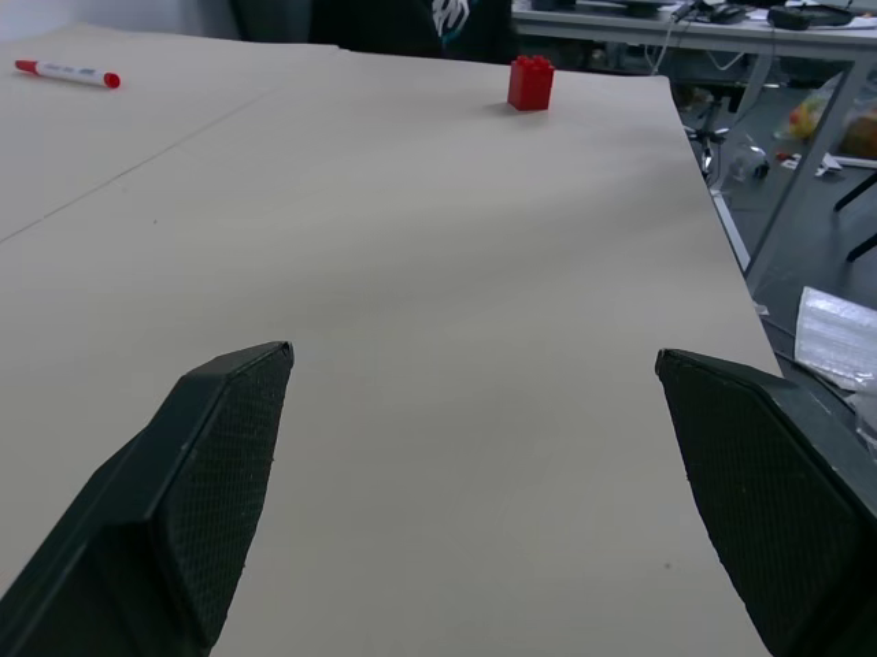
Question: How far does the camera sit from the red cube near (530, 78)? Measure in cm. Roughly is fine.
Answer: Roughly 53 centimetres.

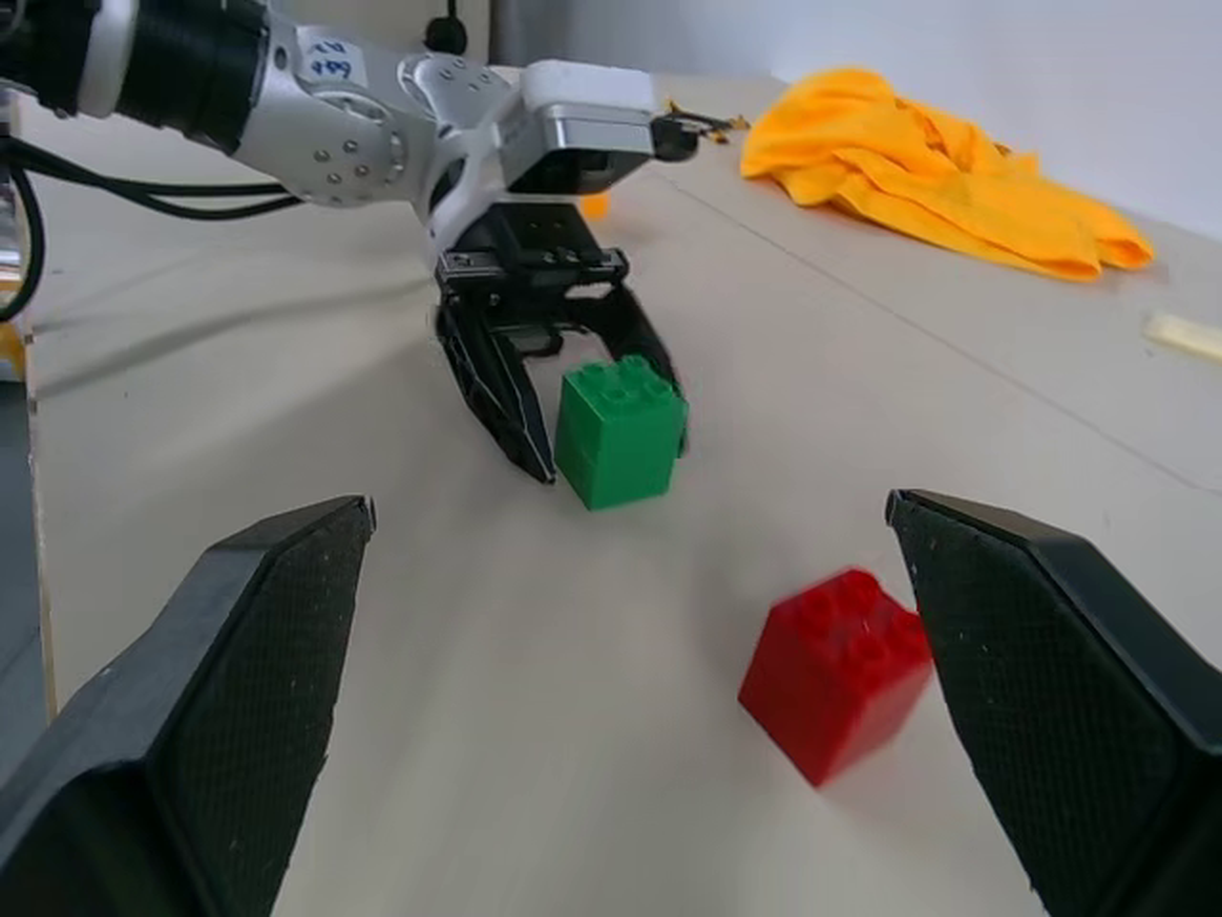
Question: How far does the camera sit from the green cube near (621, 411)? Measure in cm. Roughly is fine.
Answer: Roughly 24 centimetres.

